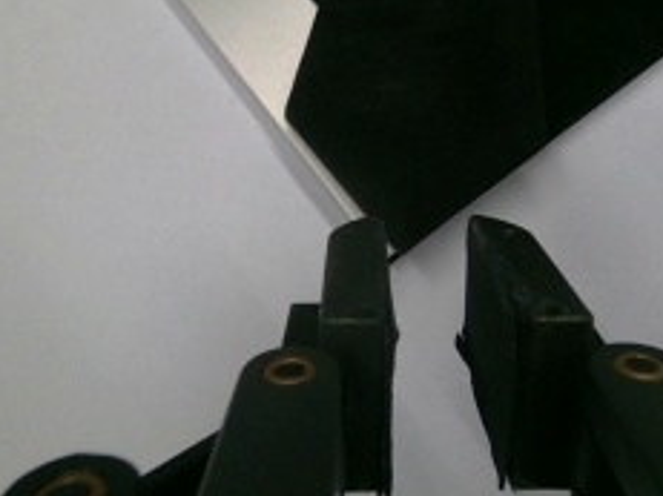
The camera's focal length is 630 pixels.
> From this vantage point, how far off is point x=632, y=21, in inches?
6.5
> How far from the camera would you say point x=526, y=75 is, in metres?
0.162
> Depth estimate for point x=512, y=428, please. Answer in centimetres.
7.5
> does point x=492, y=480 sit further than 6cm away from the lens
Yes.
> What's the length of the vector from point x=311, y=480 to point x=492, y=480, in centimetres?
10.5
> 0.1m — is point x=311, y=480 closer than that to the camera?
Yes.
